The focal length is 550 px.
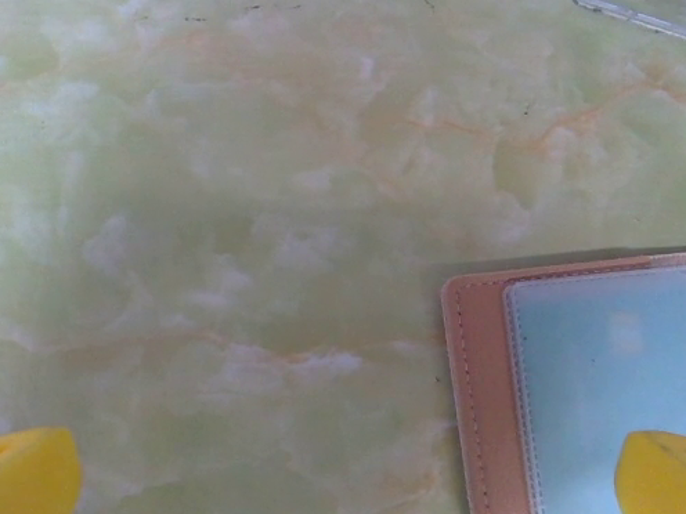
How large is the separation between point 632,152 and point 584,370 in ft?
0.22

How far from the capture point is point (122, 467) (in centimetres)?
13.0

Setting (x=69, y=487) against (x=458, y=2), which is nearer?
(x=69, y=487)

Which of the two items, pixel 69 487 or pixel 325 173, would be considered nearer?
pixel 69 487

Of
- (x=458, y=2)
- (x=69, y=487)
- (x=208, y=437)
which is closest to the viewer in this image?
(x=69, y=487)

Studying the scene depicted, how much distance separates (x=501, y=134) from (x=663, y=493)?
101mm

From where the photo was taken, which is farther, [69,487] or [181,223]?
[181,223]

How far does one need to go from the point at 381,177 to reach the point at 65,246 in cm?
8.4

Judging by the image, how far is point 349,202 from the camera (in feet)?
0.48

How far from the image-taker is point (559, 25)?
16.2cm

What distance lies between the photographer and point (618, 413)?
142 millimetres

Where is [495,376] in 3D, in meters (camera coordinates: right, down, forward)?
(0.040, 0.032, 0.143)

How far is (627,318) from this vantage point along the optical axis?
0.15 meters

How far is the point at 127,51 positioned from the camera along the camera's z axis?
0.479 feet

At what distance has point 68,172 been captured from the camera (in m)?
0.14

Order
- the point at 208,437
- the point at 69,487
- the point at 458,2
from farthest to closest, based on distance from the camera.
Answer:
1. the point at 458,2
2. the point at 208,437
3. the point at 69,487

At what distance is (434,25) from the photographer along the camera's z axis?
0.517 ft

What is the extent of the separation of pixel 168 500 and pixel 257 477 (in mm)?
22

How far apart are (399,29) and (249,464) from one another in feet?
0.41

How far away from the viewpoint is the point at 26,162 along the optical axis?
0.14 m

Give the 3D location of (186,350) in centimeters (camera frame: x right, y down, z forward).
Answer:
(-3.9, 2.3, 13.6)

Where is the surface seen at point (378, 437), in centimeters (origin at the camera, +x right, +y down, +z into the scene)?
(0.9, 4.6, 13.8)
